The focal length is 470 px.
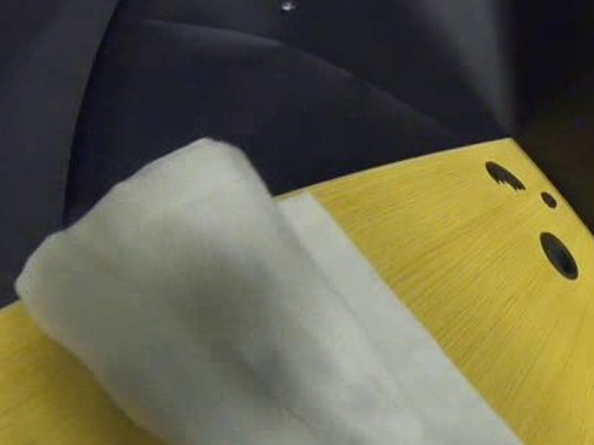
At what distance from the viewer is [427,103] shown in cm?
48.1

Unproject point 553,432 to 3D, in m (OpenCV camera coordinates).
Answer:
(0.148, 0.136, 0.208)

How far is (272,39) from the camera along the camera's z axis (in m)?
0.451

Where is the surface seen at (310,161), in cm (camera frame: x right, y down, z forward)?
(1.3, -7.8, 51.6)

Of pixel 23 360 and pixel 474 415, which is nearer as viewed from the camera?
pixel 23 360

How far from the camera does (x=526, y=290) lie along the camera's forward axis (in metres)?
0.289

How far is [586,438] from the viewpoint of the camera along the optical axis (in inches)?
8.51

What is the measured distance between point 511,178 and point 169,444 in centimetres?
39.1

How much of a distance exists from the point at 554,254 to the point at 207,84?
0.393 meters

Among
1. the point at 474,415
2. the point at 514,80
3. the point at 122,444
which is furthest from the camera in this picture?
the point at 514,80

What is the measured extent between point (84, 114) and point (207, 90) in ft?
0.468

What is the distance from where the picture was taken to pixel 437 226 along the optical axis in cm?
28.1

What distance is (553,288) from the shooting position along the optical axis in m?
0.313

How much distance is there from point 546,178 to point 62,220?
1.989 ft

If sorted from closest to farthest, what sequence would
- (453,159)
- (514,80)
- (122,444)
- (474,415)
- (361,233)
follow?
(122,444) < (474,415) < (361,233) < (453,159) < (514,80)

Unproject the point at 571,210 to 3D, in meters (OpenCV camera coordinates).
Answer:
(0.308, -0.031, 0.458)

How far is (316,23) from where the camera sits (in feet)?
1.450

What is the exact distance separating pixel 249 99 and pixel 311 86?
67mm

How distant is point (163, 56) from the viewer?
0.442 meters

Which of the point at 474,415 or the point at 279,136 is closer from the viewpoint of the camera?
the point at 474,415

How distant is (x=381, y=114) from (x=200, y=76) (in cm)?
20.1

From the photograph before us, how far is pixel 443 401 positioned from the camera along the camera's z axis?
180 millimetres
